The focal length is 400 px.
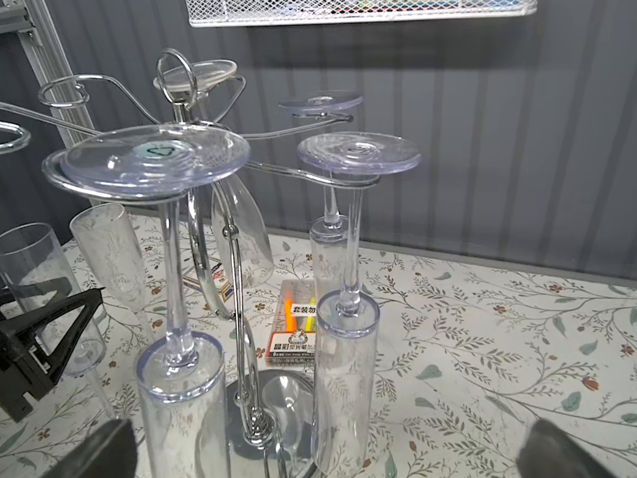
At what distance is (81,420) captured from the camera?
19.07 inches

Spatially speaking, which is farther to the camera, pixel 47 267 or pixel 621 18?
pixel 621 18

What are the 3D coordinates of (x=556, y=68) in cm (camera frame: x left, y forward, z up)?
(-29.4, 46.8, 19.8)

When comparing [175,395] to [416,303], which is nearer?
[175,395]

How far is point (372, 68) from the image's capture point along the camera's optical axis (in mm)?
553

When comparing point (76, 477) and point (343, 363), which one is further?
point (343, 363)

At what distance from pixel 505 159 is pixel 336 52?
28.3 cm

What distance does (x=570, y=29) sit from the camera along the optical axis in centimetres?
44.1

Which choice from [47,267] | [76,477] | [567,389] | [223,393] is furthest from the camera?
[567,389]

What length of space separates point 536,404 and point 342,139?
1.225 ft

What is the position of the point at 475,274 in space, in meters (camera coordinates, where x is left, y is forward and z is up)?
(-0.239, 0.596, -0.049)

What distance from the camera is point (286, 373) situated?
19.01 inches

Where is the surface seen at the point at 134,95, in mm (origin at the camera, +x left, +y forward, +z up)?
(346, 746, 256)

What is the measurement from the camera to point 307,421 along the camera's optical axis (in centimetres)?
43.1

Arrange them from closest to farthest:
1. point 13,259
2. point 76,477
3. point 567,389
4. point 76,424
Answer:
1. point 76,477
2. point 13,259
3. point 567,389
4. point 76,424

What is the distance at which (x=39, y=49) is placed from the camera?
0.730 metres

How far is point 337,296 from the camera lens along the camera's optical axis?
0.920 feet

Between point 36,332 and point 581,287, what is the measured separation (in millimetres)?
637

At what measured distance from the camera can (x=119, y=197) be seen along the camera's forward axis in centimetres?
14.5

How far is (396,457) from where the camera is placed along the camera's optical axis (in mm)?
407

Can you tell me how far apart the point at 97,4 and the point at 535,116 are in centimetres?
71.9

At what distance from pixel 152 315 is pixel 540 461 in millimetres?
605

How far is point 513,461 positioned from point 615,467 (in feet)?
0.299
